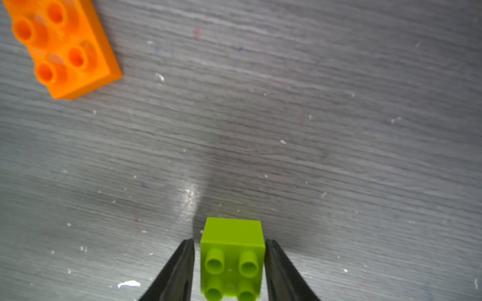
Q1. Relative to my fingertips, how far to the side is the orange oblong base brick at (57, 27), in centimetres? Round it.
A1. 7 to the left

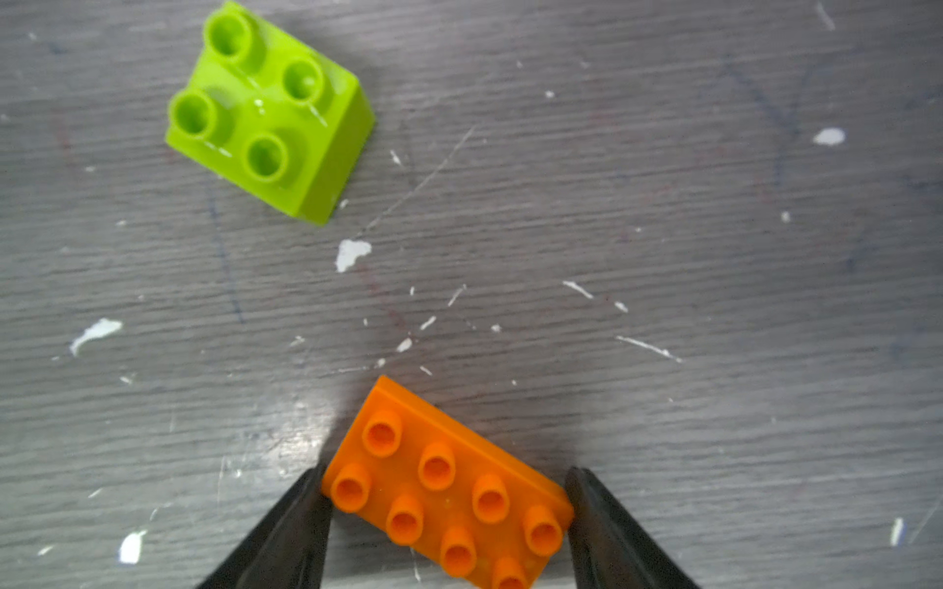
Q2. Relative to my fingertips, how far to the side is the lime green square brick at (270, 113), in centimetres? Round it.
A2. 4 to the left

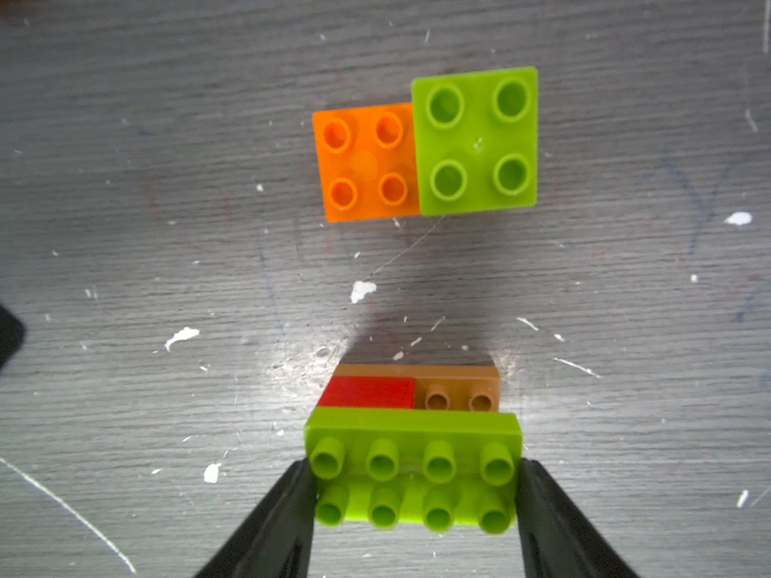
Q3. Relative to my fingertips, how far to the side is the orange square brick at (366, 141), in centimetres? Round it.
A3. 2 to the left

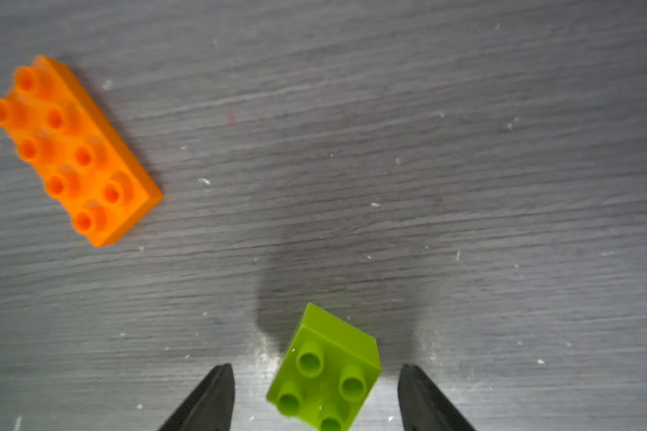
Q4. Relative to my fingertips, how far to the side is the orange oblong base brick at (48, 114), in centimetres? Round it.
A4. 10 to the left

